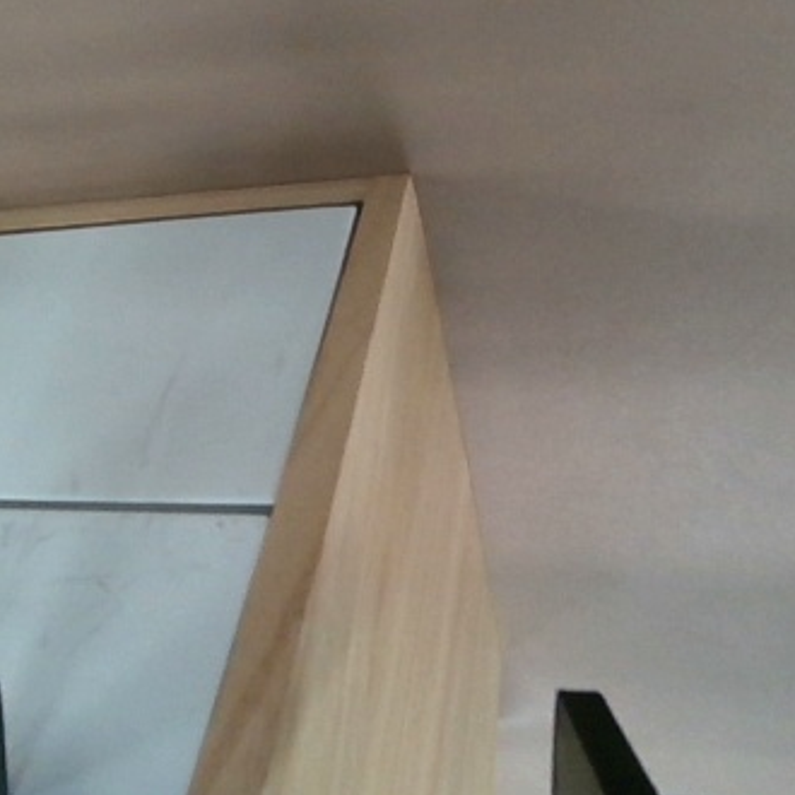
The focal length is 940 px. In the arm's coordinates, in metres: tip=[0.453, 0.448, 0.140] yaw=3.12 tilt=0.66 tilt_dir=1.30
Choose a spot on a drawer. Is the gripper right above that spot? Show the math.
Drawer: at (114, 362)
Where the gripper would land: (394, 238)
Error right in the image ≈ -0.053 m
Error up in the image ≈ 0.014 m (measured parallel to the ground, though from here the point appears below the landing spot)
Image right, in the arm's axes = (cos(yaw), sin(yaw)) = (cos(3.12), sin(3.12)) = (-1.000, 0.022)
Image up, in the arm's axes = (-sin(yaw), cos(yaw)) = (-0.022, -1.000)
Move = error right * image right + error up * image up = -0.053 * (-1.000, 0.022) + 0.014 * (-0.022, -1.000) = (0.053, -0.015) m
Goal = tip + move = (0.453, 0.448) + (0.053, -0.015) = (0.506, 0.433) m
Distance to move = sqrt(0.053^2 + (-0.015)^2) = 0.055 m
Lined up (within 0.02 m)? 0.055 >= 0.02, so no
